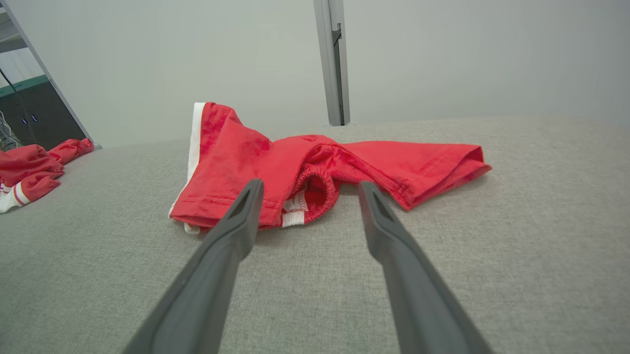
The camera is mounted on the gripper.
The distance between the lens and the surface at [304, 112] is 0.715 m.
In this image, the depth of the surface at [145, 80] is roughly 0.748 m.
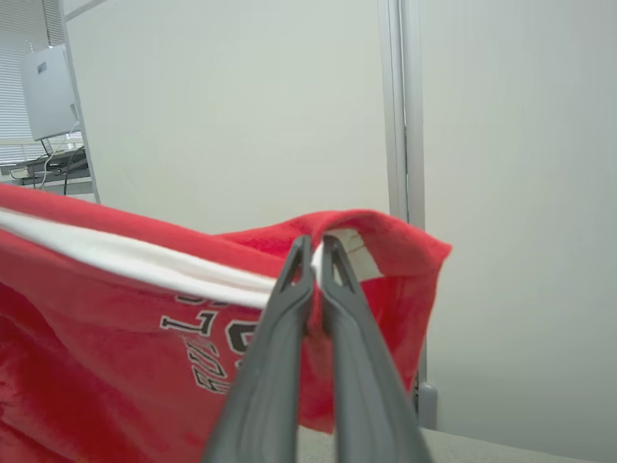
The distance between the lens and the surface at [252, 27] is 0.648 m.
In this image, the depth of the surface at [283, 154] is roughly 0.700 m.
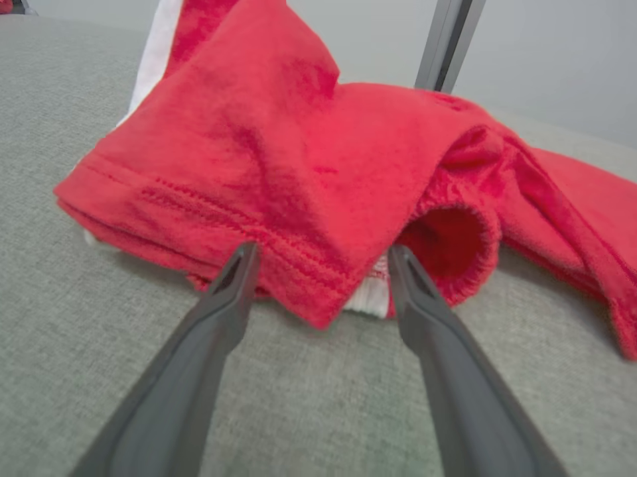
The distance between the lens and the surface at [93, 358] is 0.104 m.
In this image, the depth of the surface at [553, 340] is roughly 0.117 m.
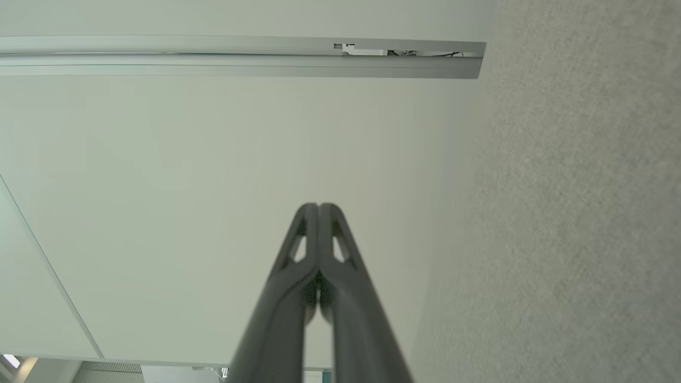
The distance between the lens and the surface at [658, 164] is 0.151 m.
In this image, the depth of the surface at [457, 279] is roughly 0.383 m.
